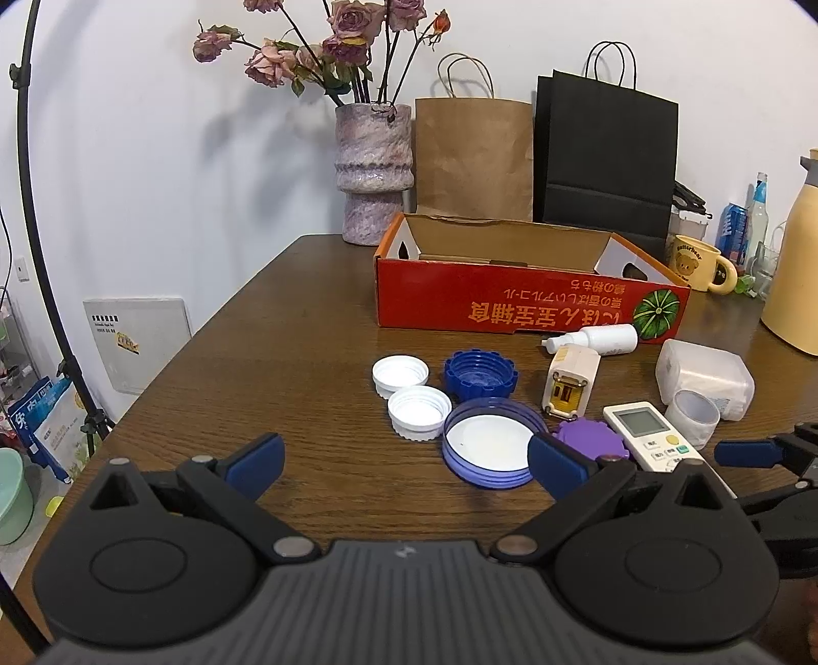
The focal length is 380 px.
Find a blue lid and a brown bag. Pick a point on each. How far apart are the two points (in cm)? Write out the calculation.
Blue lid: pixel (475, 372), depth ≈ 28.7 cm
Brown bag: pixel (473, 144), depth ≈ 58.4 cm
Gap in the image plane ≈ 36.4 cm
Depth gap = 58.4 - 28.7 = 29.7 cm
Distance = √(gap in the image plane² + depth gap²) = √(36.4² + 29.7²) = 47.0 cm
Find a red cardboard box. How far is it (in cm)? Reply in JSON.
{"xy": [475, 275], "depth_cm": 33.6}
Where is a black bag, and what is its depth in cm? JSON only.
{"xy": [603, 139], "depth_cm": 51.3}
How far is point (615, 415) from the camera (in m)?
0.239
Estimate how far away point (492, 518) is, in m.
0.189
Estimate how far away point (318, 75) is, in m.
0.473
